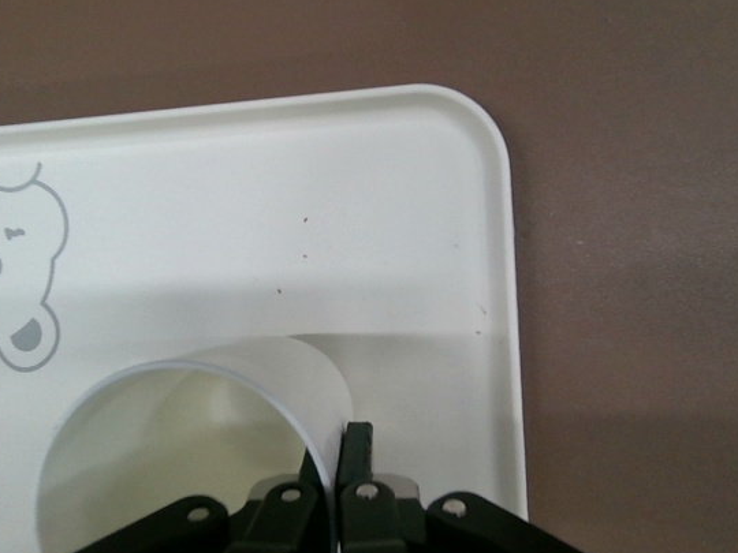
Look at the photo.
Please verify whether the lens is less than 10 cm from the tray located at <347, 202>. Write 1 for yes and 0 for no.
0
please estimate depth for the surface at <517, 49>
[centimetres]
It's about 20.0 cm away.
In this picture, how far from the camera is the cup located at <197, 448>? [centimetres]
18.5 cm.
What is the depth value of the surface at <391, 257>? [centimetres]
Roughly 20.5 cm.
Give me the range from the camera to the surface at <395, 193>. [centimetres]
Estimated at 20.4 cm.
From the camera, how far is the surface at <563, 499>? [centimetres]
The depth is 19.7 cm.
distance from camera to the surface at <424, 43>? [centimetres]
20.6 cm from the camera.
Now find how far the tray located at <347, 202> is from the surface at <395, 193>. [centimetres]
My estimate is 1.9 cm.
